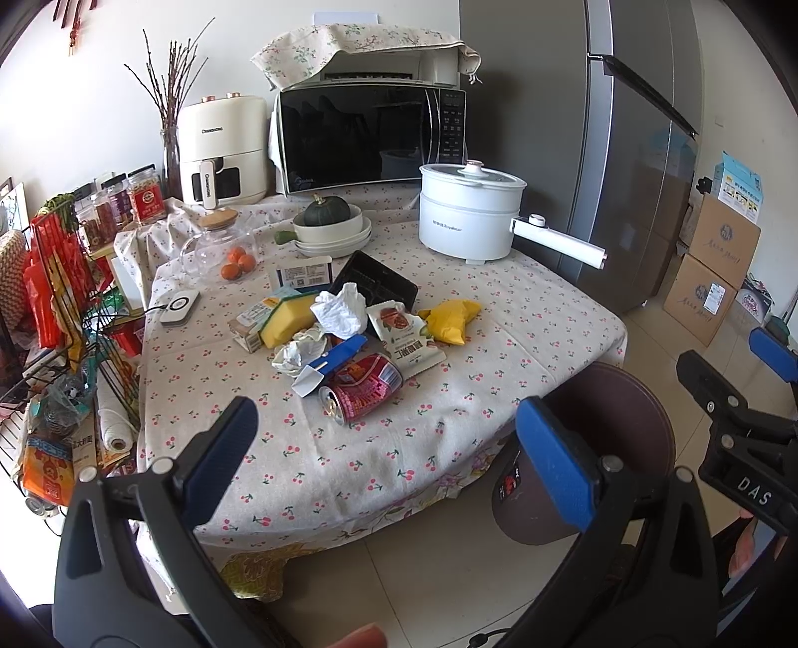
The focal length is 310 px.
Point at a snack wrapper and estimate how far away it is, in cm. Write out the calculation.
Pixel: (407, 339)
Edges: (384, 303), (425, 369)
Size in pixels = √((425 - 384)² + (369 - 303)²) = 78 px
True size ≈ 9.7 cm
Depth = focal length · true size / size in pixels = 310 · 9.7 / 78 = 38.6 cm
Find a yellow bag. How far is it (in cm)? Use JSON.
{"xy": [452, 319], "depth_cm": 41.8}
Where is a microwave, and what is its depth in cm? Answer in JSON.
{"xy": [369, 135], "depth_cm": 61.4}
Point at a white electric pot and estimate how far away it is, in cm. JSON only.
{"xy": [472, 217], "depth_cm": 55.6}
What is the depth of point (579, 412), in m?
0.46
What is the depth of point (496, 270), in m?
0.60
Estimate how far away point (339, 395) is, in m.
0.30
